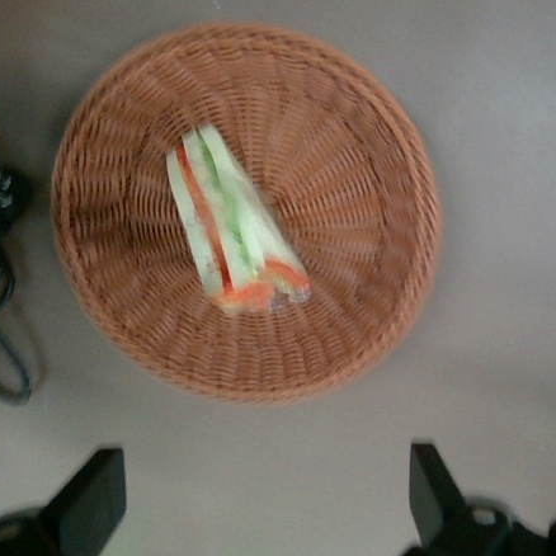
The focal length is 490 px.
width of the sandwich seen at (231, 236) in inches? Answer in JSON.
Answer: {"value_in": 2.4}
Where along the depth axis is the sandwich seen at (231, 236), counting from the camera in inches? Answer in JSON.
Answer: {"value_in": 12.4}
